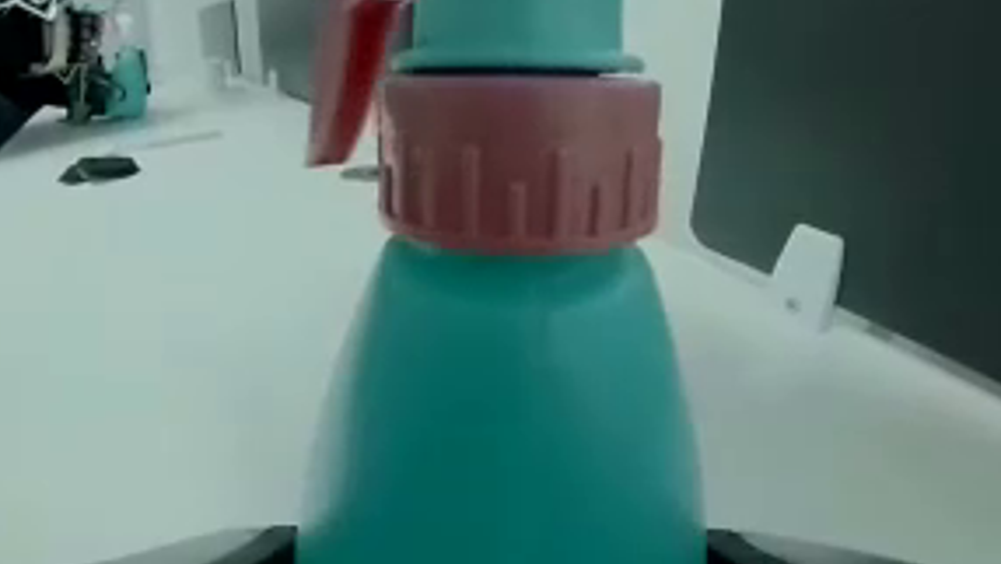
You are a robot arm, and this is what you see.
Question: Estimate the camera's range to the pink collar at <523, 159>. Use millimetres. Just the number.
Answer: 65

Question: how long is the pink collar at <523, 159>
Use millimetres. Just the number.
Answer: 38

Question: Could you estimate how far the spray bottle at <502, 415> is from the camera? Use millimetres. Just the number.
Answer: 68

